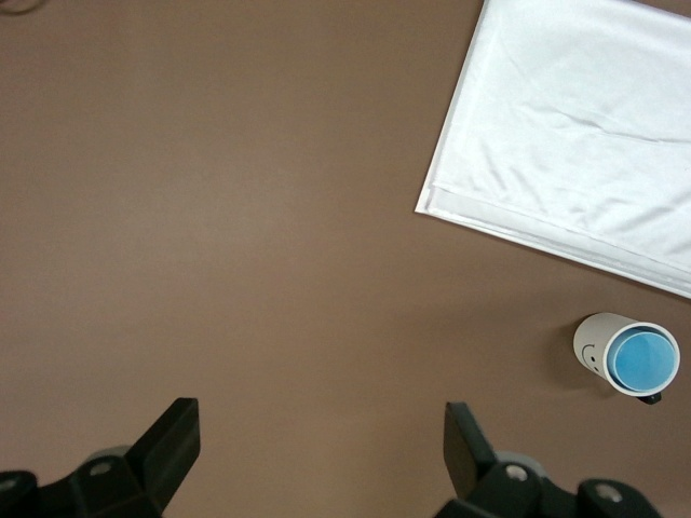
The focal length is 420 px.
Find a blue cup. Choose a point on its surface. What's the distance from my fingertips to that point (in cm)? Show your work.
Where the fingertips would meet: at (322, 421), depth ≈ 16.4 cm
Blue cup: at (641, 356), depth ≈ 51.7 cm
Ahead = object depth − fingertip depth = 51.7 − 16.4 = 35.3 cm
Right of the fingertips ≈ 37.6 cm
Down from the fingertips ≈ 5.4 cm
Distance = √(ahead² + right² + down²) = √(35.3² + 37.6² + 5.4²) = 51.9 cm
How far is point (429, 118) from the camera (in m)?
0.584
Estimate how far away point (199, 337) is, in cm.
61.6
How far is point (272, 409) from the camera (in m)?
0.623
